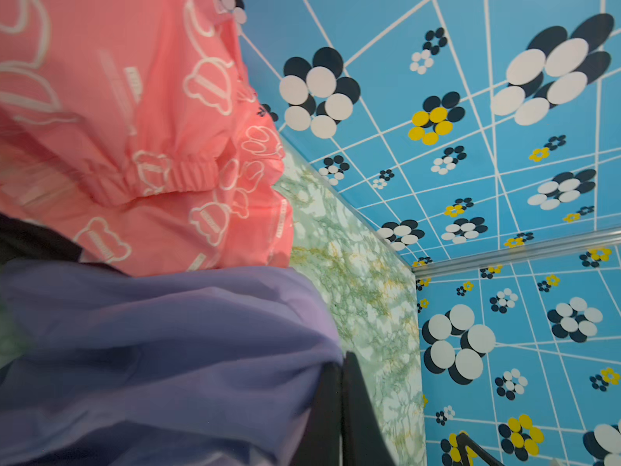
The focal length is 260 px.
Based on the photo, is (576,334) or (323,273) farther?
(576,334)

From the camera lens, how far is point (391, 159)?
0.59m

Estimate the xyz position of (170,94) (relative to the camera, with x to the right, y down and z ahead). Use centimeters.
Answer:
(-8.7, -8.3, 17.1)

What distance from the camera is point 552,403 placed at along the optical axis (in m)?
0.61

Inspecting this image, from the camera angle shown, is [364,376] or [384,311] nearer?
[364,376]

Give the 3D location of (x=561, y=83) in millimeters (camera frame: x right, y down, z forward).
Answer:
(432, -240, 387)

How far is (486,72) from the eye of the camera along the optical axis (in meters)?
0.40

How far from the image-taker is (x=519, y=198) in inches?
24.09

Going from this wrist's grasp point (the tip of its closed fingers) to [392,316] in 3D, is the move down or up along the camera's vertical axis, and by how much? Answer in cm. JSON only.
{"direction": "down", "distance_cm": 17.7}

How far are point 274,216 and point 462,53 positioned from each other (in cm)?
40.0

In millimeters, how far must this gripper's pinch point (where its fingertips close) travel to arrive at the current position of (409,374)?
769

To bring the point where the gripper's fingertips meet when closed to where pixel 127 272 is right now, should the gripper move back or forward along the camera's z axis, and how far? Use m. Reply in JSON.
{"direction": "forward", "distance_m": 0.098}

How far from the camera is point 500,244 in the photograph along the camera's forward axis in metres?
0.78

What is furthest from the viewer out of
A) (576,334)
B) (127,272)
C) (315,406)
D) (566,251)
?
(566,251)

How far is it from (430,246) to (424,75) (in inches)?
22.52

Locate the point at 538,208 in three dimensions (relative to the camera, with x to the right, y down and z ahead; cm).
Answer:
(61.2, -5.9, 62.8)

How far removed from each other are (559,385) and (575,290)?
0.792ft

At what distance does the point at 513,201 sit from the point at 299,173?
1.838 ft

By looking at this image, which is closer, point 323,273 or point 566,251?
point 323,273

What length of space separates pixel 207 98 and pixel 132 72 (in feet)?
0.13

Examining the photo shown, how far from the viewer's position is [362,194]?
0.70 metres

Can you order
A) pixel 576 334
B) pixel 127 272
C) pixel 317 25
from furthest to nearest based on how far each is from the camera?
pixel 576 334 > pixel 317 25 > pixel 127 272

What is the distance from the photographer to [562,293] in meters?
0.67

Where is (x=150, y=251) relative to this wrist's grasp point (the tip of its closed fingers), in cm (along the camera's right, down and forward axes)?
(-12.4, -3.4, 10.7)

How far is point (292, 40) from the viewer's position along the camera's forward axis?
0.42 m

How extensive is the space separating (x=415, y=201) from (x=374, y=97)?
1.048 ft

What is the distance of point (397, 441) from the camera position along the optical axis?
613 mm
